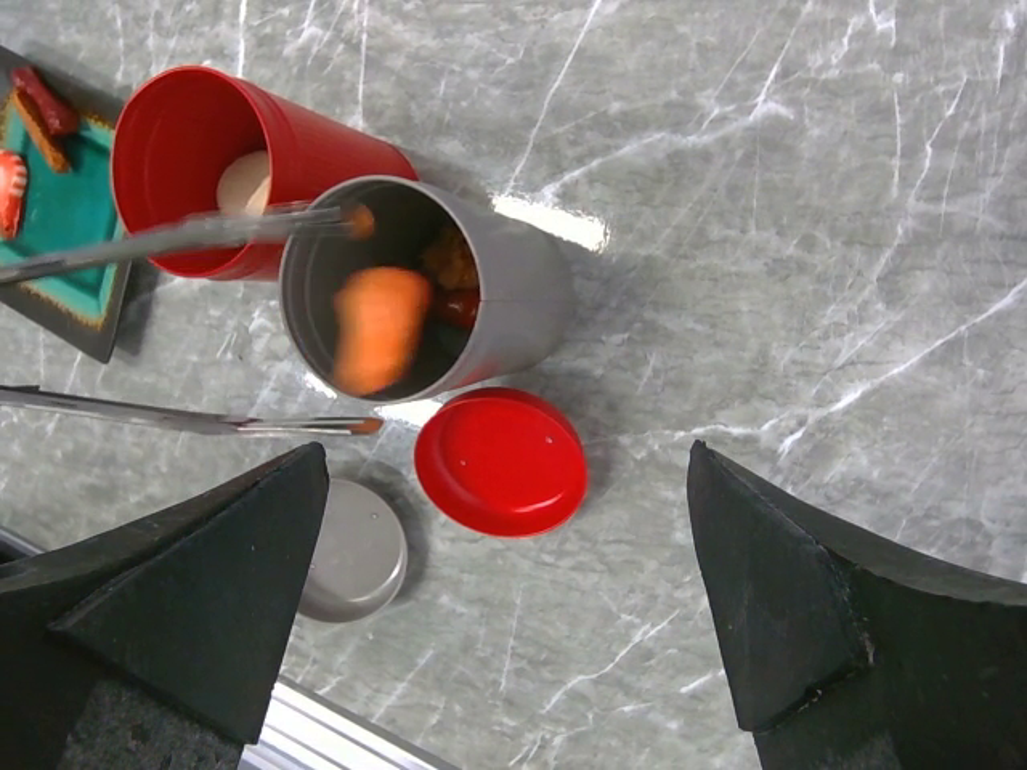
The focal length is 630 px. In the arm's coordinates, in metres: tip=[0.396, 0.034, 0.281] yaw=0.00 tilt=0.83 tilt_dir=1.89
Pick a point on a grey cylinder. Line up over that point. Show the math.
Grey cylinder: pixel (525, 308)
Spot straight below the gripper: (659, 370)
Gap right in the picture ≈ -0.054 m
Gap up in the picture ≈ 0.038 m
Picture right, in the arm's axes = (cos(yaw), sin(yaw)) = (cos(0.00), sin(0.00)) = (1.000, 0.000)
Picture up, in the arm's axes = (-sin(yaw), cos(yaw)) = (0.000, 1.000)
Move = gap right × picture right + gap up × picture up = -0.054 × (1.000, 0.000) + 0.038 × (0.000, 1.000) = (-0.054, 0.038) m
Goal = tip + move = (0.396, 0.034) + (-0.054, 0.038) = (0.342, 0.072) m
Length of the move = √((-0.054)² + 0.038²) = 0.066 m
Already lined up (within 0.02 m)? 0.066 ≥ 0.02, so no
